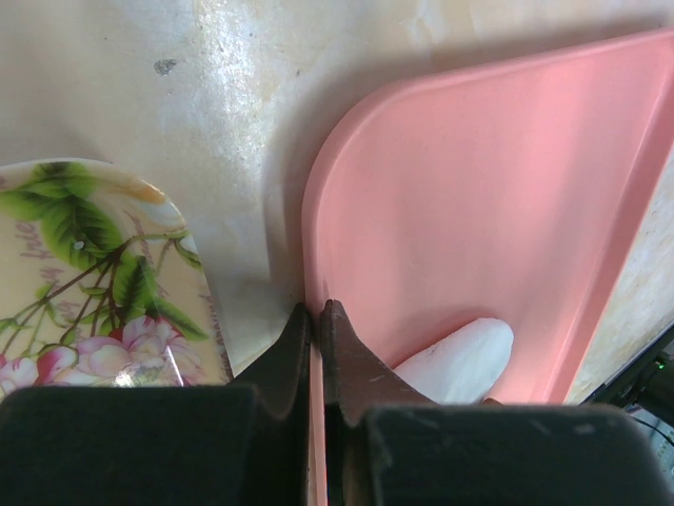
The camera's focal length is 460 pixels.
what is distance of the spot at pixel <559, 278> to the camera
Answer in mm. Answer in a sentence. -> The spot at pixel <559, 278> lies at roughly 272mm from the camera.
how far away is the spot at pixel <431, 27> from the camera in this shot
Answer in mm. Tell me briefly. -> The spot at pixel <431, 27> is at a depth of 130mm.
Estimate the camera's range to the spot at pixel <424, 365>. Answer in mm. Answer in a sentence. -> The spot at pixel <424, 365> lies at roughly 200mm from the camera.
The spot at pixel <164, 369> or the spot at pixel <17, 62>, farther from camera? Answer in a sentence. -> From the camera's viewpoint, the farther of the spot at pixel <164, 369> and the spot at pixel <17, 62> is the spot at pixel <164, 369>.
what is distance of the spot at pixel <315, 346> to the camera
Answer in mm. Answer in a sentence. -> The camera is separated from the spot at pixel <315, 346> by 103mm.
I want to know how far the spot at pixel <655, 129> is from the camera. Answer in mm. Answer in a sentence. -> The distance between the lens and the spot at pixel <655, 129> is 251mm.
